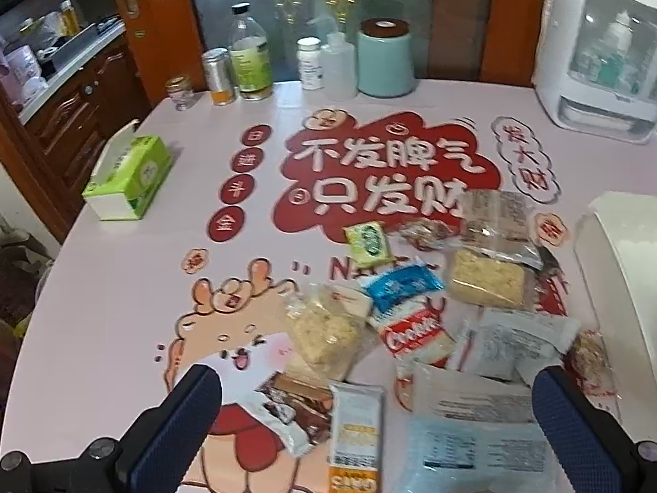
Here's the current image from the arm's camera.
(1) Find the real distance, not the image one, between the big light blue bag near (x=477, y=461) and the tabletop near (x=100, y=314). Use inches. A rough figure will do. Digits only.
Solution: 18
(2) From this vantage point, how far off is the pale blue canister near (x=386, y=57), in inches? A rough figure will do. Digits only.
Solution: 23
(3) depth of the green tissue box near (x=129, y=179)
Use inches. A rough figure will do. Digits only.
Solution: 17
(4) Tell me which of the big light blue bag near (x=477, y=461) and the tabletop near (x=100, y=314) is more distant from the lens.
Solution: tabletop
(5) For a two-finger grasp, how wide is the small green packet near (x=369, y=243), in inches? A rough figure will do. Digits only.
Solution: 2
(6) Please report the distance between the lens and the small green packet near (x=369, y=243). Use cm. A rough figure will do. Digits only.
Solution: 43
